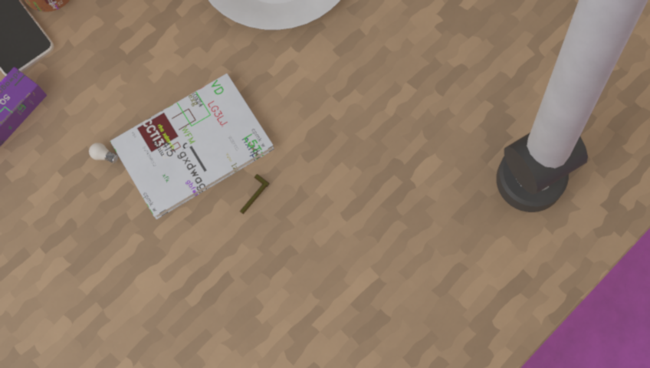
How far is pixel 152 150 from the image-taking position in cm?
111.0

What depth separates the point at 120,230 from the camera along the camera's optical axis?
3.596 ft

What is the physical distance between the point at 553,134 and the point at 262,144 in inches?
14.78

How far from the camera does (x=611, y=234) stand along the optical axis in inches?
42.20

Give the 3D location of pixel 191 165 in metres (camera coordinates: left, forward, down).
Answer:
(0.166, 1.103, -0.023)

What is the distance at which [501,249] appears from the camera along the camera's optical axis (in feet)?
3.52

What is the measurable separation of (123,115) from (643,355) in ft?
4.12

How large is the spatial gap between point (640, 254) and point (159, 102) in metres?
1.22

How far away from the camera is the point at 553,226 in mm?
1077

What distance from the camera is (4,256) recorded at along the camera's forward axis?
109.2cm

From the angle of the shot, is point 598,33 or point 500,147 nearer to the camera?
point 598,33

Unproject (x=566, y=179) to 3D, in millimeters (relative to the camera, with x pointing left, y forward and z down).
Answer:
(-287, 1058, -6)

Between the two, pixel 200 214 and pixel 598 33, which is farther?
pixel 200 214

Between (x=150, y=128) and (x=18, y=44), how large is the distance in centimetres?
22.0

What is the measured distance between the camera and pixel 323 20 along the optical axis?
1169 millimetres

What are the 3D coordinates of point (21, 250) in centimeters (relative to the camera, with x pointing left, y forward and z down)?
(37.3, 109.3, 8.2)

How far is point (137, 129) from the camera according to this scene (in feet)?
3.67

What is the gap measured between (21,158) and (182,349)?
324 mm

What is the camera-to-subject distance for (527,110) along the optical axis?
112.2 cm

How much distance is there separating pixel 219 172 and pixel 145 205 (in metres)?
0.10

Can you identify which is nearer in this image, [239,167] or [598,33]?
[598,33]
